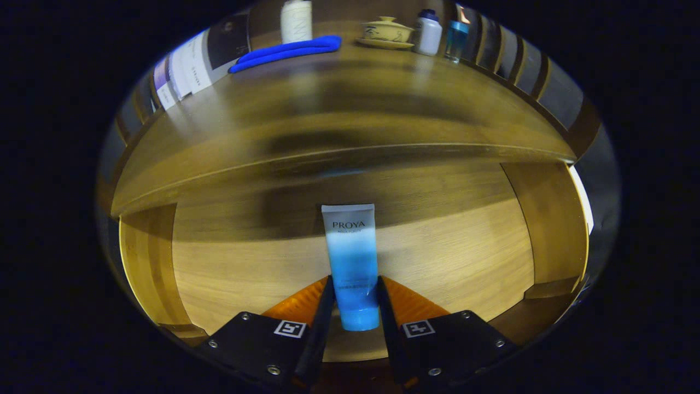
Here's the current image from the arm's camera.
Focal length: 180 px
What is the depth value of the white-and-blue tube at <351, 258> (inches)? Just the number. 5
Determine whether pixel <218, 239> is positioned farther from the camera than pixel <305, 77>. No.
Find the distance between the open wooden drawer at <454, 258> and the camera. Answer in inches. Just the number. 6
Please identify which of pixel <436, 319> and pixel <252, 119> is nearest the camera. pixel <436, 319>
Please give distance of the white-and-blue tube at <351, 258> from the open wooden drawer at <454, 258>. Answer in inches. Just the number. 4
